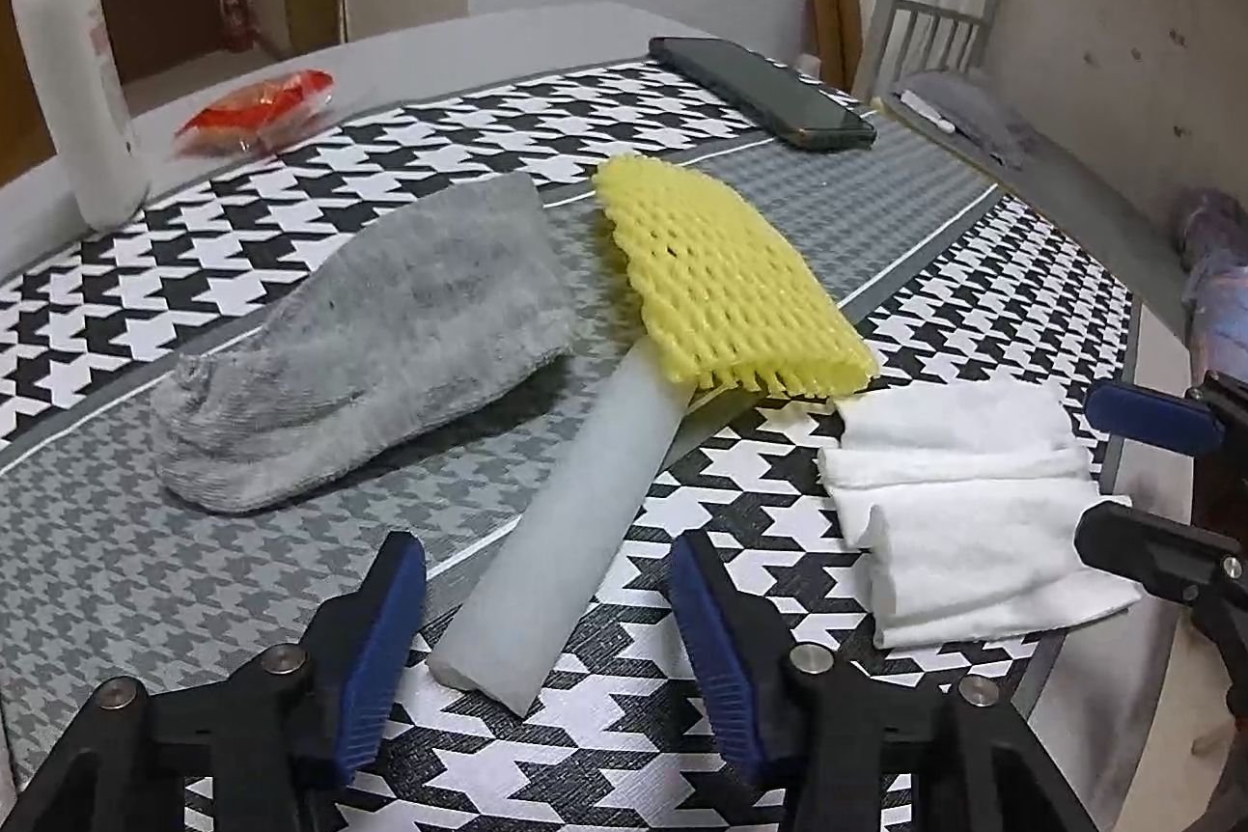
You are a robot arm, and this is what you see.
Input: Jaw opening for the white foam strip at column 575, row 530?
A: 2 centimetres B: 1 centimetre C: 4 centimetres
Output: A
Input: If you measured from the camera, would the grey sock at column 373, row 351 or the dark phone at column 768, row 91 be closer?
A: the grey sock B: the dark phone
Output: A
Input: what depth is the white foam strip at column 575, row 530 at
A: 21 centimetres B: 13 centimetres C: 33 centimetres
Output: B
